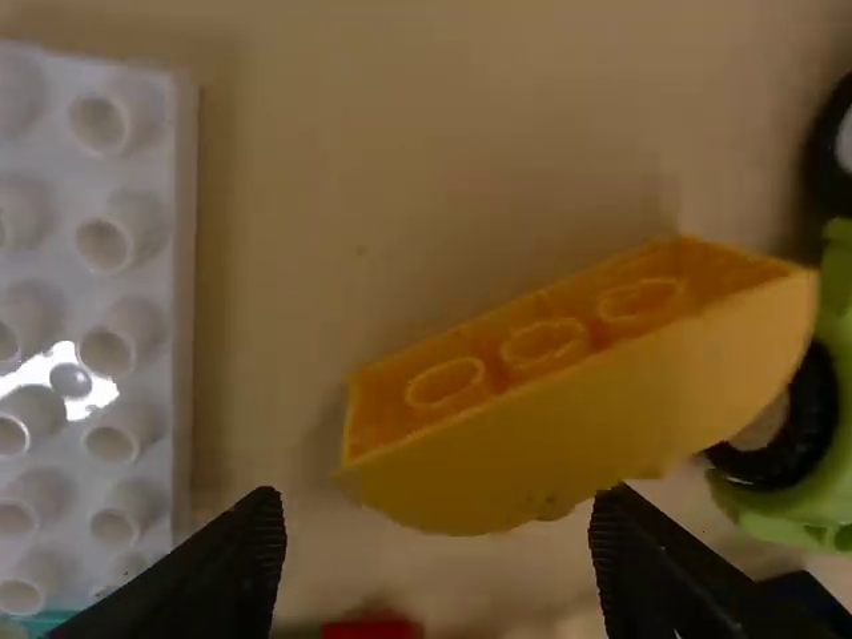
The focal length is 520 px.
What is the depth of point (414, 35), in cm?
8.2
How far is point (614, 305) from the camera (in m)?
0.079
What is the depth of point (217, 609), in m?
0.069
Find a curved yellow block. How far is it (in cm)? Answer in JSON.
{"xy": [655, 385], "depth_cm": 6.9}
